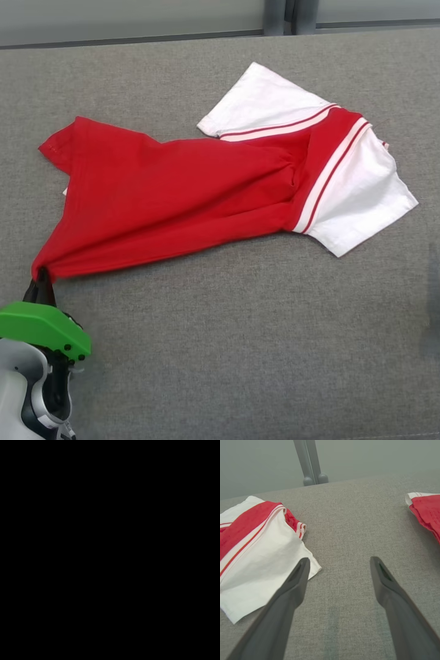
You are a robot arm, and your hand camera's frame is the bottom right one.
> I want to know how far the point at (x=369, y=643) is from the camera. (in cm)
about 14.6 centimeters
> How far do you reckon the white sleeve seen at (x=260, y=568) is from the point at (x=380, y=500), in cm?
about 22.6 centimeters
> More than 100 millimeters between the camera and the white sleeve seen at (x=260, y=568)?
yes
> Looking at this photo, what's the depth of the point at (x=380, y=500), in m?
about 0.269 meters
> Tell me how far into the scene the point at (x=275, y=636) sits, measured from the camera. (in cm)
about 6.2 centimeters
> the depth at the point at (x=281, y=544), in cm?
about 19.3 centimeters
